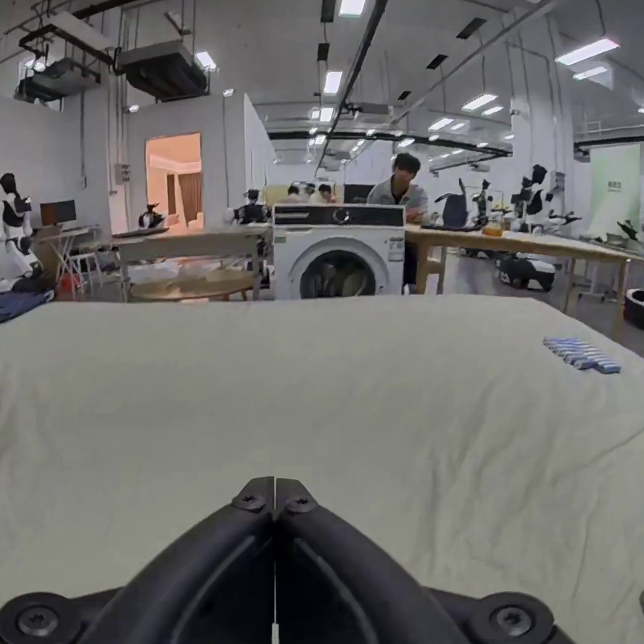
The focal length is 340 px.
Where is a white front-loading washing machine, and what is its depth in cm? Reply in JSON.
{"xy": [331, 252], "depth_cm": 145.9}
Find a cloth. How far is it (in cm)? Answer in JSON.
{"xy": [3, 307], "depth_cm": 87.7}
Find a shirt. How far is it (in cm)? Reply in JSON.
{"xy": [384, 194], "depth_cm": 238.7}
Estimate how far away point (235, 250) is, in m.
1.646
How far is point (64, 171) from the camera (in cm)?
487.5
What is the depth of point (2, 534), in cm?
23.6
